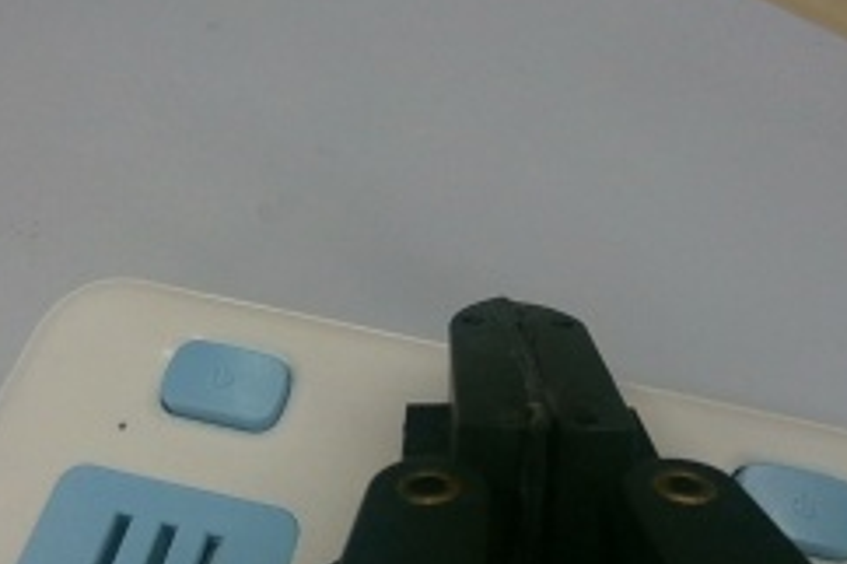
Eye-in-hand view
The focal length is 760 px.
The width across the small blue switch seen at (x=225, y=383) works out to 1.2cm.
